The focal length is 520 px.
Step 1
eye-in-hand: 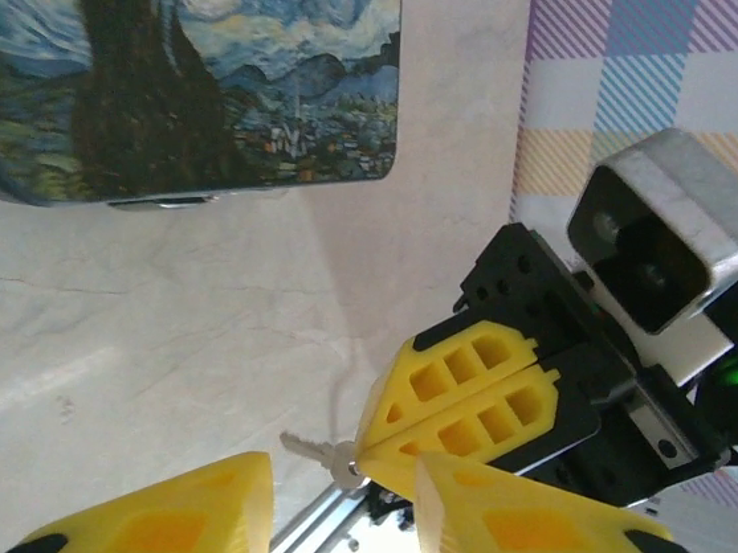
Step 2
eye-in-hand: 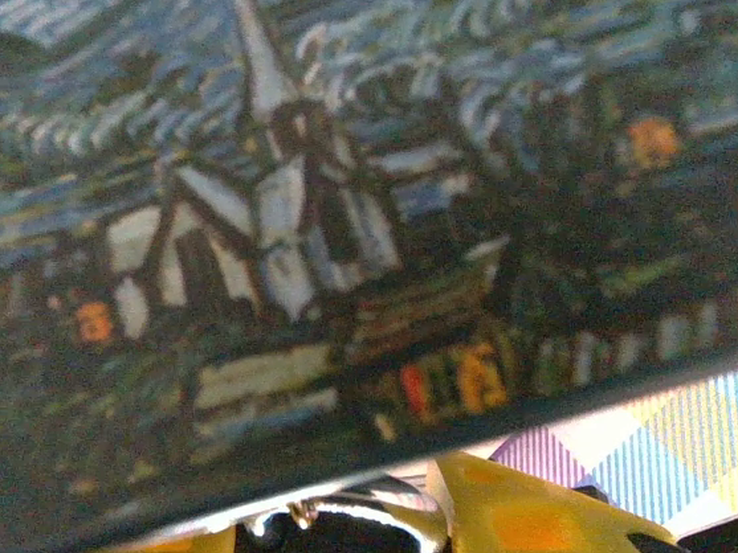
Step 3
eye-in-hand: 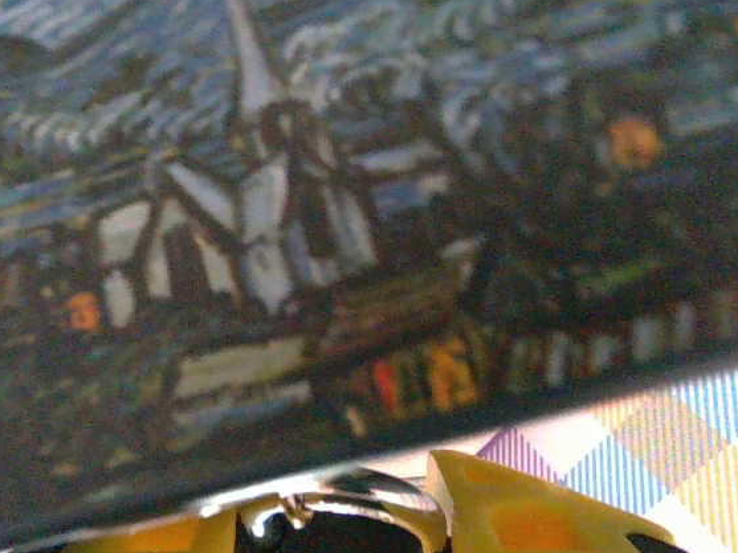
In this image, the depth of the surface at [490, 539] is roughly 6.3 cm.
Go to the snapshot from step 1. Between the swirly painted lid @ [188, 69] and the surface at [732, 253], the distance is 14.1 cm.
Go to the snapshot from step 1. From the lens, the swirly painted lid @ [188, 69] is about 13.7 cm away.
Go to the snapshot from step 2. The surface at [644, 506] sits 61.2 cm from the camera.
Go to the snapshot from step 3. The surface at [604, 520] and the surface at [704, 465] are 66.9 cm apart.
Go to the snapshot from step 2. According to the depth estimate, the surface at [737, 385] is 58.4 cm from the camera.
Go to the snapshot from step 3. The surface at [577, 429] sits 69.5 cm from the camera.
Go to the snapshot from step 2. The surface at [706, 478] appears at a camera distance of 58.2 cm.
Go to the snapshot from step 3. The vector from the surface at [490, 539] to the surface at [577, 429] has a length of 70.3 cm.
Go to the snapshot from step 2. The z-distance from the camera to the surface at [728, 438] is 57.8 cm.
